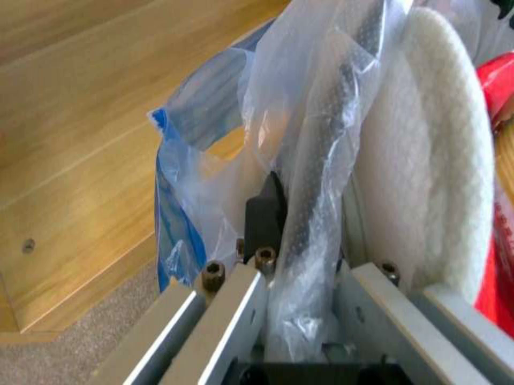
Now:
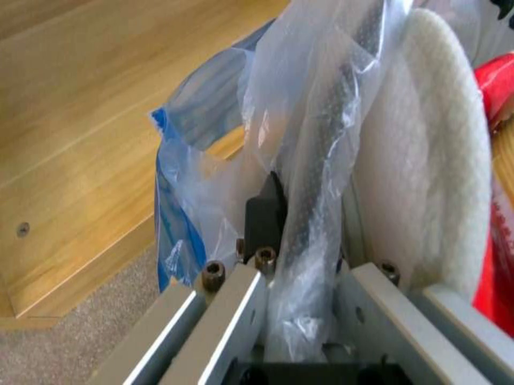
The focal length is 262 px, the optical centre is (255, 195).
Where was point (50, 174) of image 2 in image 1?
[55, 192]
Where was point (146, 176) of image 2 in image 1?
[150, 194]
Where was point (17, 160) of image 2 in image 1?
[24, 178]
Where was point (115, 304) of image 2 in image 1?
[115, 318]
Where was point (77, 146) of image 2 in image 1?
[81, 165]
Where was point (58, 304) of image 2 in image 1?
[60, 319]
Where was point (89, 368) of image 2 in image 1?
[89, 381]
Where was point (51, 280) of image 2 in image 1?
[55, 296]
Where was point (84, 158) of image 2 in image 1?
[88, 177]
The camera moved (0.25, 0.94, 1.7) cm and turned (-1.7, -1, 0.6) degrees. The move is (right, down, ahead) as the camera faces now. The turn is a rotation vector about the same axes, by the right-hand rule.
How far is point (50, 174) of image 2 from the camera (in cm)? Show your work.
Same point in image 1: (55, 192)
Lens distortion: small
Without the rotation = (55, 192) rotated by (1.7, 1, -0.6) degrees = (62, 186)
Disparity in x = 62 − 50 = 12 px
Pixels from centre = 62 − 255 = -193 px
Depth = (focal length × move right − pixels from centre × move ahead) / disparity = (262 × 0.25 − (-193) × 1.7) / 12 = (65.5 − (-328.1)) / 12 = 393.6 / 12 = 32.8 cm
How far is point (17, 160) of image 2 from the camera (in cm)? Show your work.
Same point in image 1: (24, 178)
Lens distortion: small, but non-square pixels can throw off triangulation
Depth by eye ≈ 32.7 cm
